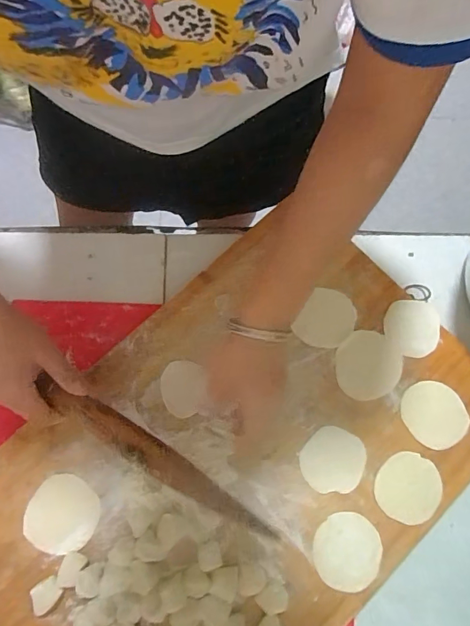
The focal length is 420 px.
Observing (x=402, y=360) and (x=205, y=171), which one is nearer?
(x=402, y=360)

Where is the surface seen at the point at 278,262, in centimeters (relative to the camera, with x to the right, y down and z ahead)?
(3.9, -4.5, 37.5)

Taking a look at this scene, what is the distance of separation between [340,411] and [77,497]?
0.29m

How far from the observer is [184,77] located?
298 millimetres

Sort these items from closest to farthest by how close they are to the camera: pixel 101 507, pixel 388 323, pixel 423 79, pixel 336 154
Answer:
pixel 423 79 < pixel 336 154 < pixel 101 507 < pixel 388 323

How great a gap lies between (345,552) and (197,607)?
0.16 meters

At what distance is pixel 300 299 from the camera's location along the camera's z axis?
14.57 inches

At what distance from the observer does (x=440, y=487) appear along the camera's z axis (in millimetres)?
440

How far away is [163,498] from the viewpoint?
1.400 feet

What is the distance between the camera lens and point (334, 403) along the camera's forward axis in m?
0.46

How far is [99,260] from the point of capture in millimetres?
532

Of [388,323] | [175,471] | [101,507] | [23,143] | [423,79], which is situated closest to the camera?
[423,79]

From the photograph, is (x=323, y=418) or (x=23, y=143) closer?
(x=323, y=418)

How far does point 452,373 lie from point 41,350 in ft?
1.42

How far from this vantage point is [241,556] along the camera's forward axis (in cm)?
42.5

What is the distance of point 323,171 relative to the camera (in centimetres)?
34.9

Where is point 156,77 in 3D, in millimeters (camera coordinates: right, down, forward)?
(-55, -166, 295)

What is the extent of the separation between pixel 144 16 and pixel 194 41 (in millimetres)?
31

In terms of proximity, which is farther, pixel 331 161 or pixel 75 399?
pixel 75 399

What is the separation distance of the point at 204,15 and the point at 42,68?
0.457ft

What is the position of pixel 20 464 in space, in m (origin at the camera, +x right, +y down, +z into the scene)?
(-0.227, 0.160, 0.442)

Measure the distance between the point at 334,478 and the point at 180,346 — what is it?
0.22 meters

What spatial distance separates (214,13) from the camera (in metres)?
0.24
